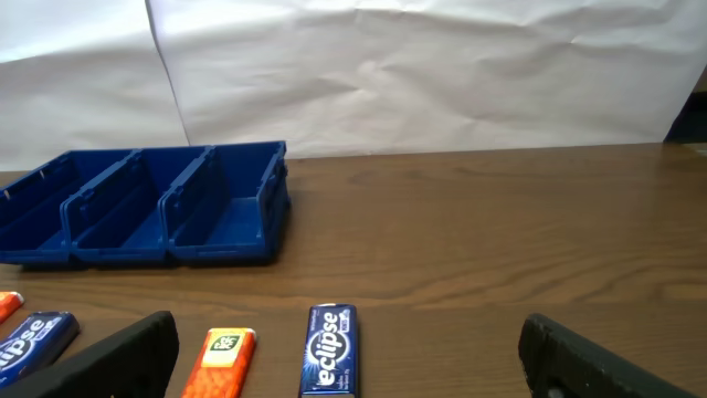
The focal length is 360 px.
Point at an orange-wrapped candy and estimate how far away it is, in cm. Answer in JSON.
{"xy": [219, 370], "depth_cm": 25.8}
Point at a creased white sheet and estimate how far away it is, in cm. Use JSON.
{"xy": [345, 76], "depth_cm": 53.5}
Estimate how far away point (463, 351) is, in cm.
28.1
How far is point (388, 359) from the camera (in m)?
0.277
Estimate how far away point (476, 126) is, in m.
0.576
